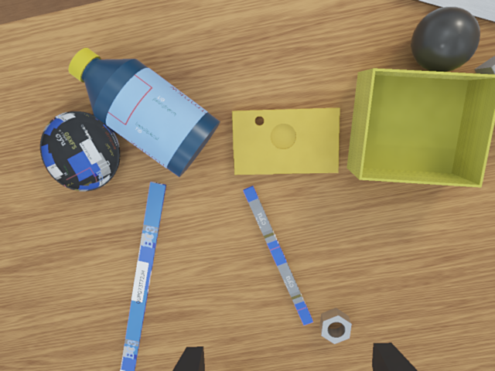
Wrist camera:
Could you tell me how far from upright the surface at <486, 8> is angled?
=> about 90 degrees
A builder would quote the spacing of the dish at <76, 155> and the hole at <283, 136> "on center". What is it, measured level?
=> about 21.6 cm
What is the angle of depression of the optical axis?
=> about 76 degrees
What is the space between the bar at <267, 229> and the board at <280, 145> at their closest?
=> about 1.4 cm
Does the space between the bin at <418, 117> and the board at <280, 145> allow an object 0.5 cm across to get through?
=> yes
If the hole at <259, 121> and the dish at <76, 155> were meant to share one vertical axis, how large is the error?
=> about 19.3 cm
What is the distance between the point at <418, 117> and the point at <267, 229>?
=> about 19.8 cm
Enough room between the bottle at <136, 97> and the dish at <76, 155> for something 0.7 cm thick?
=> yes
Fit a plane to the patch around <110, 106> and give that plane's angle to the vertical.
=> about 74 degrees
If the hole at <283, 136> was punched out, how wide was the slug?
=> about 2.7 cm
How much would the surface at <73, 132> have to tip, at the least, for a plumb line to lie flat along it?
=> about 90 degrees
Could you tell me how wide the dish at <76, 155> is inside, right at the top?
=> about 8.3 cm
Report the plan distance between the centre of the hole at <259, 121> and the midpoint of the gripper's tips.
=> about 5.3 cm
